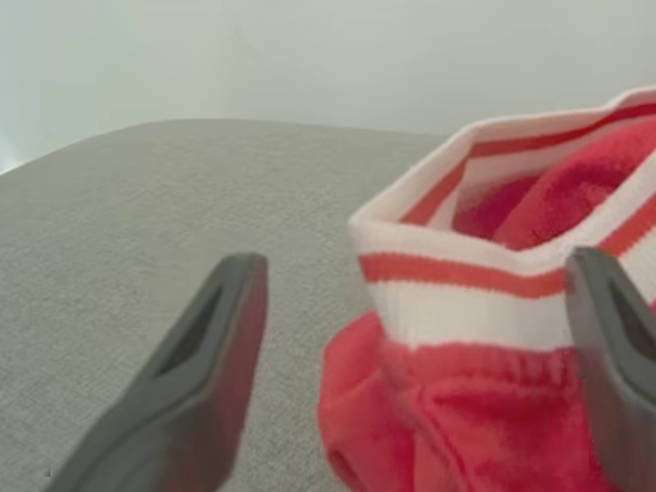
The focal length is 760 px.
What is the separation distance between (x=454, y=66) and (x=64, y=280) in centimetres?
35.5

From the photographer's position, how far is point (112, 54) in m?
0.88

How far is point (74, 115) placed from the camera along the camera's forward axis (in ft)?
3.28

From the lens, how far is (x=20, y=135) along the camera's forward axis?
1109 mm

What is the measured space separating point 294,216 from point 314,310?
9.0cm

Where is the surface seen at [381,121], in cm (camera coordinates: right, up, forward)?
(4.8, 11.0, 66.2)

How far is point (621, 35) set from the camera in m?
0.48

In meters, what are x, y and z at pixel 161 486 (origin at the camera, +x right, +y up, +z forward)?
(-0.017, -0.024, 0.079)

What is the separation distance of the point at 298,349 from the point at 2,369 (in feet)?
0.39

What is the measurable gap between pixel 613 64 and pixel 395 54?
190 millimetres

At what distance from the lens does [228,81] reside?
77.2cm

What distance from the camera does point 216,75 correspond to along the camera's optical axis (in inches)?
30.72

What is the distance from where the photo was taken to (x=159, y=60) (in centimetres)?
83.0

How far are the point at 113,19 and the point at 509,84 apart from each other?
484 millimetres

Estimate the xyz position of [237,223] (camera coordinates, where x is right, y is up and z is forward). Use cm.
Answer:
(-3.9, 1.0, 35.0)

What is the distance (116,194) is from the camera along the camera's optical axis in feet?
1.43

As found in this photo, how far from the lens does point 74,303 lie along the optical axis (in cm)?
32.0
